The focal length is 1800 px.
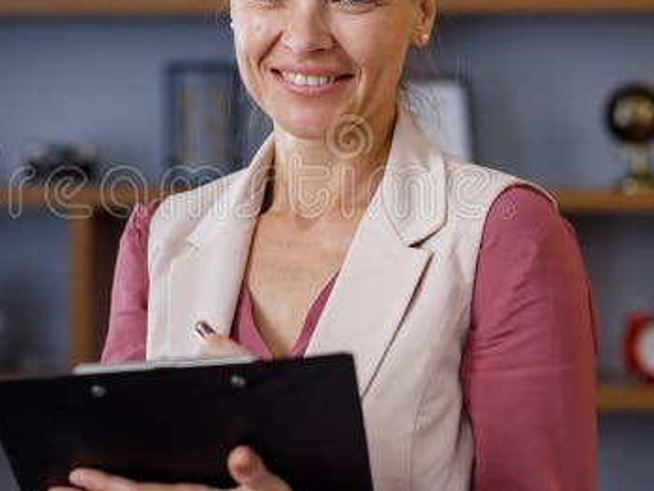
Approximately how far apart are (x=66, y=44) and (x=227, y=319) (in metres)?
2.40

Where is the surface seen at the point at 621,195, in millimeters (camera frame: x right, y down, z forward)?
(567, -97, 3514)

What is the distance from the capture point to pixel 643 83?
12.0ft

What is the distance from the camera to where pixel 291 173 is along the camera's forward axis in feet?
5.36

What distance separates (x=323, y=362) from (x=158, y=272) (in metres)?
0.37

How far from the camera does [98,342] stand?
11.9 feet

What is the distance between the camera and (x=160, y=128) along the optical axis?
3.87 m

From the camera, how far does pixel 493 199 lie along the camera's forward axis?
1.47m

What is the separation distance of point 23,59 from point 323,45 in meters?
2.50

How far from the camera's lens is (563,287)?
143cm

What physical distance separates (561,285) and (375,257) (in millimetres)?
163

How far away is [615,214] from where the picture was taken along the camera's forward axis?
384 centimetres

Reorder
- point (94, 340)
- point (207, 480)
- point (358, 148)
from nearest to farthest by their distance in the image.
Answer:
point (207, 480), point (358, 148), point (94, 340)

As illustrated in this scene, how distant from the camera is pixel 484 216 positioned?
1.47m

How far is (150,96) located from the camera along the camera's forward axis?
152 inches

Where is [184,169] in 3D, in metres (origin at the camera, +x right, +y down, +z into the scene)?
(-0.29, -0.15, 3.67)

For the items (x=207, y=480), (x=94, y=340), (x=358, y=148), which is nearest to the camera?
(x=207, y=480)

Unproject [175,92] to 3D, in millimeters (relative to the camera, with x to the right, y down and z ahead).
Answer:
(-316, -318, 3742)

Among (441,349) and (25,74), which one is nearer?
(441,349)

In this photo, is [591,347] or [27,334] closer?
[591,347]

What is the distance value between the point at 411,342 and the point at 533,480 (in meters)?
0.15

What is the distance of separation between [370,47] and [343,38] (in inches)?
0.9

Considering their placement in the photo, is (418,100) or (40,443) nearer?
(40,443)
